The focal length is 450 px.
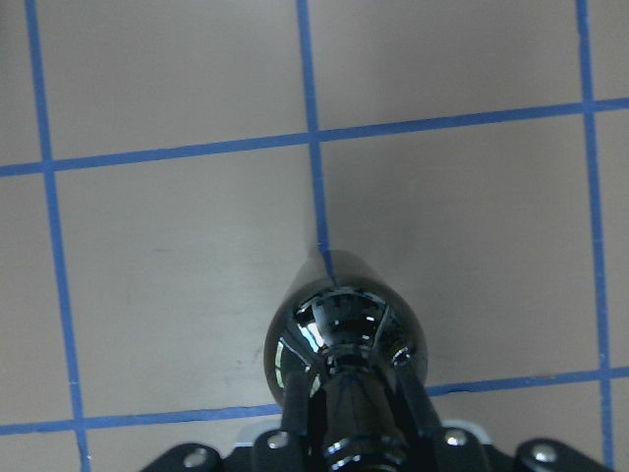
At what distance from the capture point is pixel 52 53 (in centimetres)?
40.1

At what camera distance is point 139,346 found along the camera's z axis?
1.362 feet

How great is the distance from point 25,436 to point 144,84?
1.128 ft

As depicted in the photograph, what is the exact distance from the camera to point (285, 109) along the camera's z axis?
15.76 inches

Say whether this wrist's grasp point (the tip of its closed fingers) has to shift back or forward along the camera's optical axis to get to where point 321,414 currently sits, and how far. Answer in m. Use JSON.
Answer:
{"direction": "back", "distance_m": 0.030}

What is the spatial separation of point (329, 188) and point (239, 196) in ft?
0.265

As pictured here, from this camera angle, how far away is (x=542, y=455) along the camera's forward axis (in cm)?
10.4

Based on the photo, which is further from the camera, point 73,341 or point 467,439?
point 73,341

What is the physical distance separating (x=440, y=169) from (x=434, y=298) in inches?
4.52

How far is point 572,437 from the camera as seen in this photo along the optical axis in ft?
1.355

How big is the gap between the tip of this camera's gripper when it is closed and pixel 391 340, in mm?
34

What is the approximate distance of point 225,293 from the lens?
411 millimetres

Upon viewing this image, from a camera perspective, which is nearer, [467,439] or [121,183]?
[467,439]

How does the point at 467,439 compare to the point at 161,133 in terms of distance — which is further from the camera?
the point at 161,133

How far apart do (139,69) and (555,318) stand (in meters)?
0.432

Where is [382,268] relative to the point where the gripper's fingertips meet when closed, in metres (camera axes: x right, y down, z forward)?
(0.046, -0.028, 0.247)

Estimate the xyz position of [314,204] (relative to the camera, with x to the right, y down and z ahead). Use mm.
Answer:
(-3, -28, 405)

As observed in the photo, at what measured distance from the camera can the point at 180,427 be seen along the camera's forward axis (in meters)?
0.419

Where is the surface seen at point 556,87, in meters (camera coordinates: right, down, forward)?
(0.208, -0.129, 0.396)

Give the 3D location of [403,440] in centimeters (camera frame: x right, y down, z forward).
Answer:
(2.4, 5.7, 12.7)

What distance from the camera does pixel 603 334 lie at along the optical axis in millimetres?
407

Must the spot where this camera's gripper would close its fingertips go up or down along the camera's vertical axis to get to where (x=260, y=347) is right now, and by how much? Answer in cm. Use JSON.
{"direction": "down", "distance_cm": 4.4}

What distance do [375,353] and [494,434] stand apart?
31.0cm

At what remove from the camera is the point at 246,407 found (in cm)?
41.7

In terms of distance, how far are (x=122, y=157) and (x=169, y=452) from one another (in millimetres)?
350
